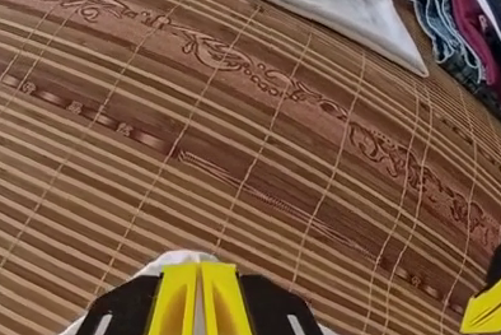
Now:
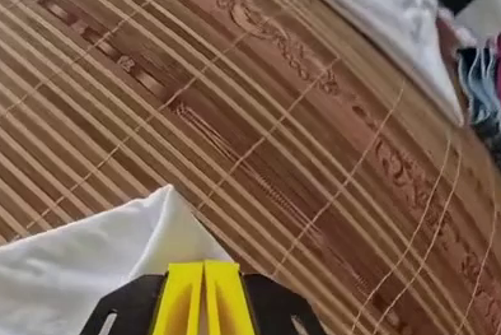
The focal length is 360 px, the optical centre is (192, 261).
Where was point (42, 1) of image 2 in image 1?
[34, 92]
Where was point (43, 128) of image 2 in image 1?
[79, 207]
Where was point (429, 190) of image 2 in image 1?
[404, 155]
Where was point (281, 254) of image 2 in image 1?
[296, 249]
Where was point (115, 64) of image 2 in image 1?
[116, 132]
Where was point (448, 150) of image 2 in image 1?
[417, 108]
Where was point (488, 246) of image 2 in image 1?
[473, 183]
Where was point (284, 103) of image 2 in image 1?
[264, 123]
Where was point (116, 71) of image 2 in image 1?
[119, 139]
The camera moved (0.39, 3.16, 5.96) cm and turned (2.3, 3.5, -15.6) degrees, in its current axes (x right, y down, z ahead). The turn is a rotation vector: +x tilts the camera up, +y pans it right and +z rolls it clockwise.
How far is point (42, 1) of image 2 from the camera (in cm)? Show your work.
In image 1: (34, 92)
Lens distortion: too large to triangulate
Depth ≈ 24.0 cm
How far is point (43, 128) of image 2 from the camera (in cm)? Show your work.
In image 1: (79, 207)
Lens distortion: too large to triangulate
Depth ≈ 22.4 cm
